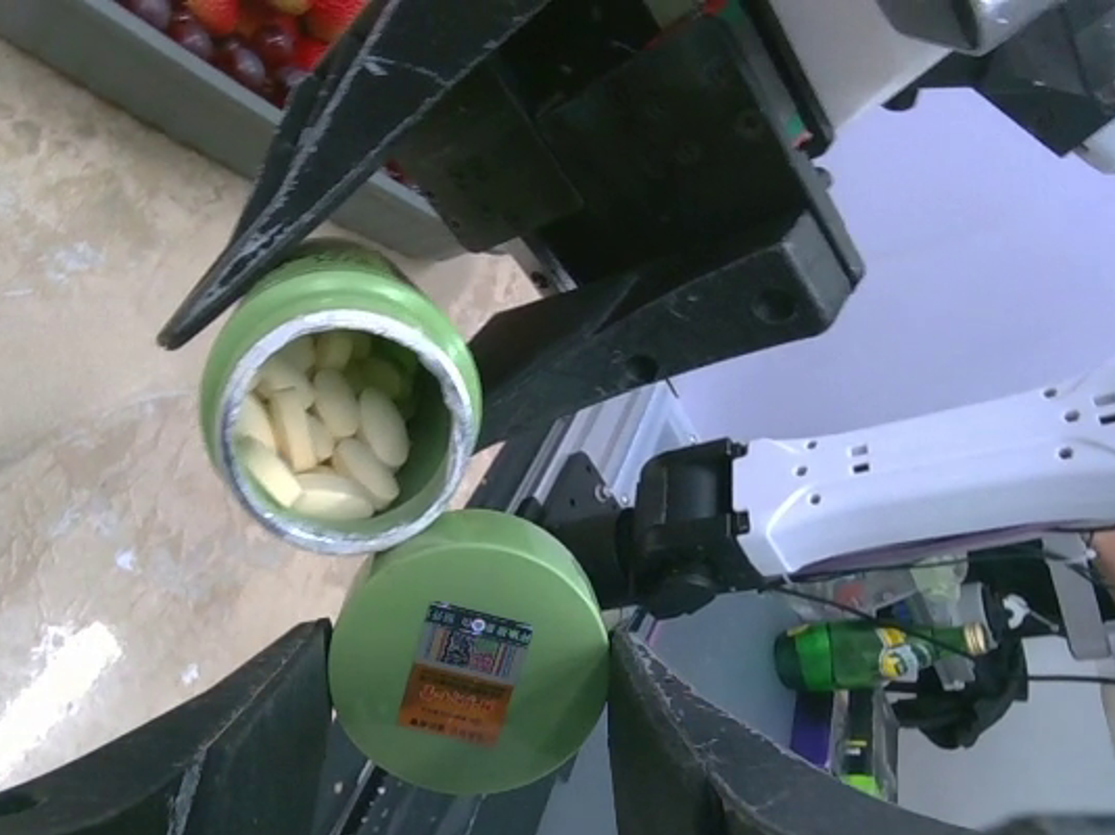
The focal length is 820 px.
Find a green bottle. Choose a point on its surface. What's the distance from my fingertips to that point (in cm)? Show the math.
Where the fingertips would meet: at (467, 642), depth ≈ 14.8 cm
Green bottle: at (821, 656), depth ≈ 81.2 cm
Forward = object depth - fingertip depth = 81.2 - 14.8 = 66.4 cm
Right of the fingertips ≈ 31.8 cm
Down from the fingertips ≈ 12.5 cm
Total distance = sqrt(forward^2 + right^2 + down^2) = sqrt(66.4^2 + 31.8^2 + 12.5^2) = 74.7 cm
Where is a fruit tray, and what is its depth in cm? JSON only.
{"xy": [97, 42], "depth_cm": 31.9}
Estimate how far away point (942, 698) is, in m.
1.602
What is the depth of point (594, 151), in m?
0.172
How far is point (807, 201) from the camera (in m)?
0.153
